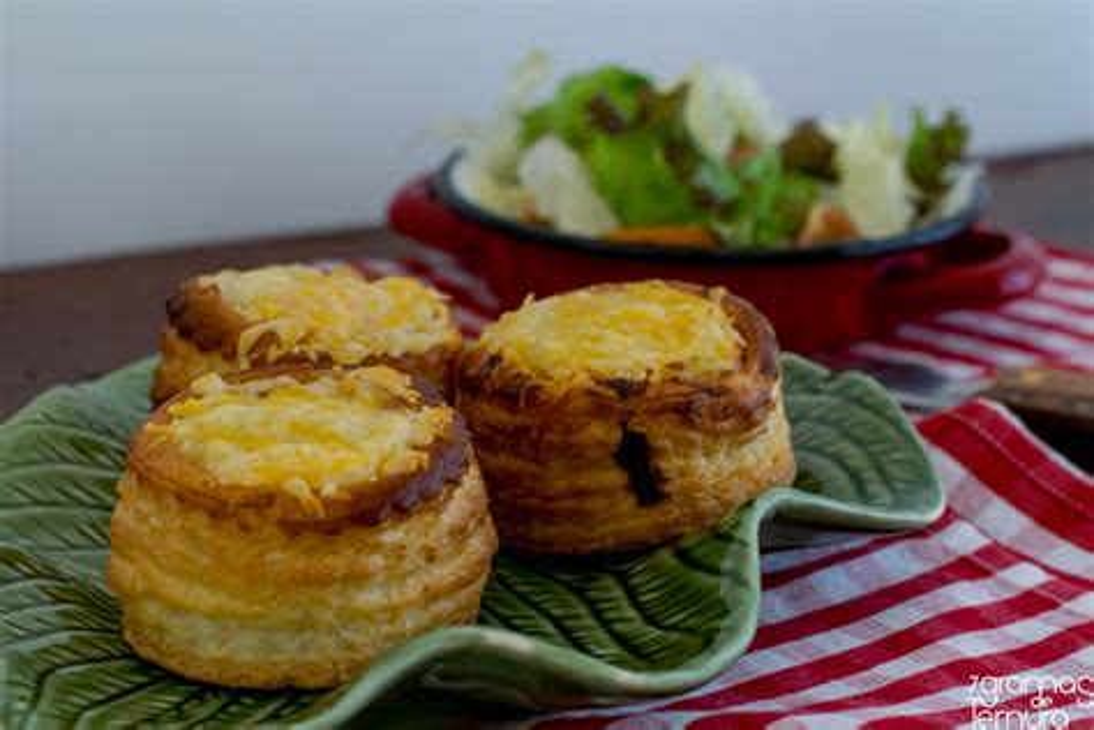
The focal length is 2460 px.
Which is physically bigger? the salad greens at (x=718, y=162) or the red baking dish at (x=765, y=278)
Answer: red baking dish
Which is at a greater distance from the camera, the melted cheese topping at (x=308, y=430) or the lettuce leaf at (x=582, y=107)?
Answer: lettuce leaf
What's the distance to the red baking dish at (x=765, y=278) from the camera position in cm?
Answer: 83.2
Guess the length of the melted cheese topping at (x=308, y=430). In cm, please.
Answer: 7.1
